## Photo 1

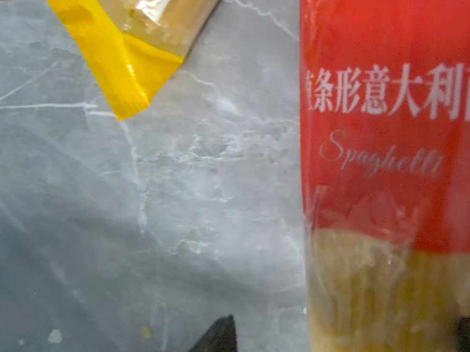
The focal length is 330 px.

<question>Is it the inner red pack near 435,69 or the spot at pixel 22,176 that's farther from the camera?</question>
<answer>Between the spot at pixel 22,176 and the inner red pack near 435,69, the one that lies farther from the camera is the spot at pixel 22,176.</answer>
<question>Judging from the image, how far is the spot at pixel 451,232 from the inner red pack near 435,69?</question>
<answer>The distance from the spot at pixel 451,232 to the inner red pack near 435,69 is 36 millimeters.</answer>
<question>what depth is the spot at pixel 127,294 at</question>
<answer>Looking through the camera, the spot at pixel 127,294 is about 208 millimeters away.</answer>
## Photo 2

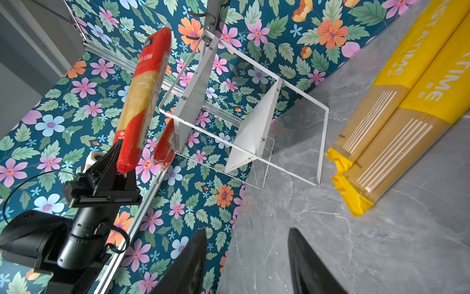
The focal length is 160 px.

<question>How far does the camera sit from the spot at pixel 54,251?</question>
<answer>The camera sees the spot at pixel 54,251 at a depth of 262 millimeters.</answer>
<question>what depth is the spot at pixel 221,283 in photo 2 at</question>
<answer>The range from the camera to the spot at pixel 221,283 in photo 2 is 628 millimeters.</answer>
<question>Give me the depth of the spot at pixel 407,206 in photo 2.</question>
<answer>The depth of the spot at pixel 407,206 in photo 2 is 213 millimeters.</answer>
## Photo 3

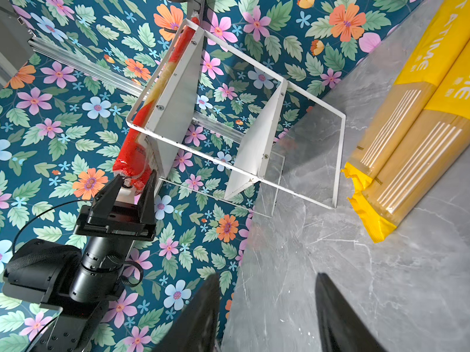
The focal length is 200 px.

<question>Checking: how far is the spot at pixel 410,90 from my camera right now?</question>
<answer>The spot at pixel 410,90 is at a depth of 226 millimeters.</answer>
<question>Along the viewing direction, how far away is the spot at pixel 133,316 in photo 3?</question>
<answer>The z-distance from the camera to the spot at pixel 133,316 in photo 3 is 710 millimeters.</answer>
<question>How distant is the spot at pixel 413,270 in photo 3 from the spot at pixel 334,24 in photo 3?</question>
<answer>Going straight from the spot at pixel 334,24 in photo 3 to the spot at pixel 413,270 in photo 3 covers 474 millimeters.</answer>
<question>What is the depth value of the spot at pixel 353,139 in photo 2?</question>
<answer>Measured from the camera, the spot at pixel 353,139 in photo 2 is 290 millimeters away.</answer>
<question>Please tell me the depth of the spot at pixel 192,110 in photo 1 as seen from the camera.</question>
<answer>The distance from the camera to the spot at pixel 192,110 in photo 1 comes out to 161 millimeters.</answer>
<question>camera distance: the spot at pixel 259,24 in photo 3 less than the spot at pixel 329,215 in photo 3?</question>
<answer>no</answer>
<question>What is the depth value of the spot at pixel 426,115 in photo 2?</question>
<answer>Along the camera's viewing axis, the spot at pixel 426,115 in photo 2 is 209 millimeters out.</answer>
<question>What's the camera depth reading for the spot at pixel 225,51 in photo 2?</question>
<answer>Relative to the camera, the spot at pixel 225,51 in photo 2 sits at a depth of 606 millimeters.</answer>
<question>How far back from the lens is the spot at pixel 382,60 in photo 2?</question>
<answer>The spot at pixel 382,60 in photo 2 appears at a camera distance of 346 millimeters.</answer>
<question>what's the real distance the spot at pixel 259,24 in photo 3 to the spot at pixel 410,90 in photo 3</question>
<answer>Measured in 3D, the distance from the spot at pixel 259,24 in photo 3 to the spot at pixel 410,90 in photo 3 is 393 millimeters.</answer>
